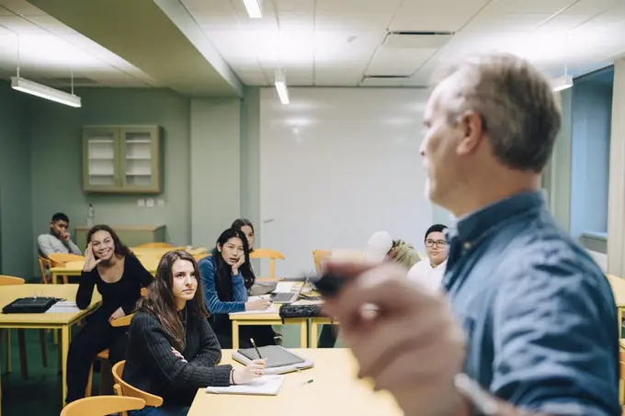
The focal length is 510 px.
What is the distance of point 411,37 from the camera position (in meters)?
4.70

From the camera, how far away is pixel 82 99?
7480mm

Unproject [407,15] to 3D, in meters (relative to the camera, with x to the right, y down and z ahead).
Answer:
(0.75, -1.52, 4.06)

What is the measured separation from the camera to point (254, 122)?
7359mm

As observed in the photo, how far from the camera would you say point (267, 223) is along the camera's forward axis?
7.34 meters

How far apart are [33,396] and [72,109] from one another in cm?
491

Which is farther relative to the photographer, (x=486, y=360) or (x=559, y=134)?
(x=559, y=134)

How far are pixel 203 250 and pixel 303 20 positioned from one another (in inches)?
124

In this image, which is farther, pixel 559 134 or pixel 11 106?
pixel 11 106

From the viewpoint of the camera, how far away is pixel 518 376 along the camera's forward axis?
41 centimetres

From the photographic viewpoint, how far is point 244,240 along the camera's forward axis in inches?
157

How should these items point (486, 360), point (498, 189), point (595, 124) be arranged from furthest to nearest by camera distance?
point (595, 124) > point (498, 189) > point (486, 360)

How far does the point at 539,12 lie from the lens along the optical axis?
13.1ft

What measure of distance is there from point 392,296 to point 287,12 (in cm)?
394

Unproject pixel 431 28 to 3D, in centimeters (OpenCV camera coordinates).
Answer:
(103, -155, 445)

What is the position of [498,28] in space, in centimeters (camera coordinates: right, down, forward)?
(161, -156, 445)

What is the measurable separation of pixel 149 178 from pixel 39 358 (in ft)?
11.0

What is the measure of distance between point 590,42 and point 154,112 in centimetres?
558

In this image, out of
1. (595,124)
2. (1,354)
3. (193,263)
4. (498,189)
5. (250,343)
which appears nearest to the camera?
(498,189)

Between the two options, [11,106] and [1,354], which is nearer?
[1,354]

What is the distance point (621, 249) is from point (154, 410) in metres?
5.08

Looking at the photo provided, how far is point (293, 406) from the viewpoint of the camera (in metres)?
2.02

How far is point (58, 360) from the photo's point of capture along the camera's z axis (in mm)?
4383
